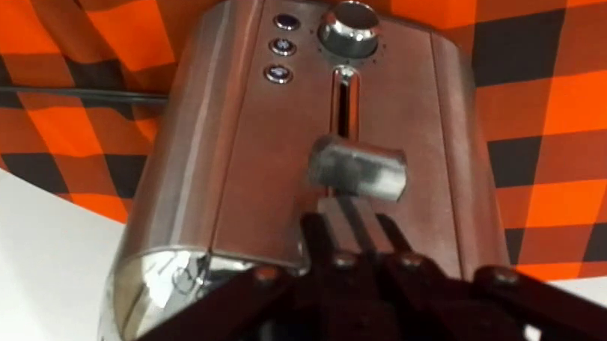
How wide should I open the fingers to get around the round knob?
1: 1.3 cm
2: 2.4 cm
2
